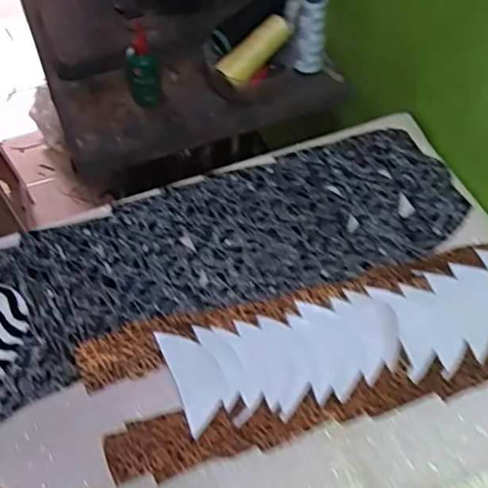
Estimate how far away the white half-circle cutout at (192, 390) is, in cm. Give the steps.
Edge pixels: (159, 332), (197, 438)
Physical size: about 11.1 cm
Size in the image = sqrt((197 - 159)^2 + (438 - 332)^2) = 113 px
Focal length: about 630 px
Depth = focal length * physical size / size in the image = 630 * 11.1 / 113 = 61.9 cm
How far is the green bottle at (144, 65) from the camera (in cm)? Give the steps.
Edge pixels: (136, 23), (150, 107)
Physical size: about 11.1 cm
Size in the image = sqrt((150 - 136)^2 + (107 - 23)^2) = 85 px
Depth = focal length * physical size / size in the image = 630 * 11.1 / 85 = 82.3 cm
